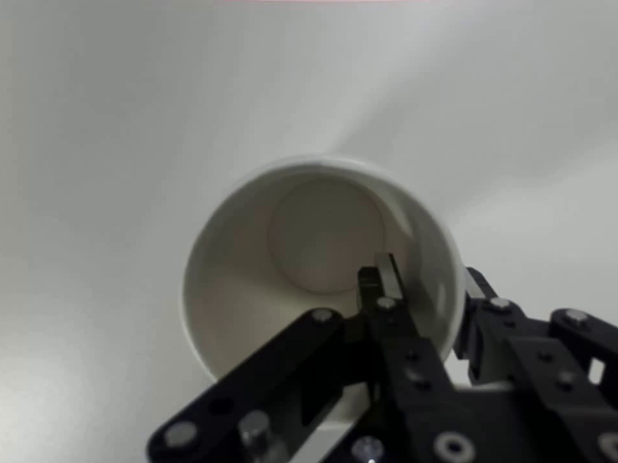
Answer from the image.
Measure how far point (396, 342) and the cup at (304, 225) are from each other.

4.7 in

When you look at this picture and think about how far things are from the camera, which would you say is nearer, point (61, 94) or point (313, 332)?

point (313, 332)

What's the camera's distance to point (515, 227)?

9.0 in

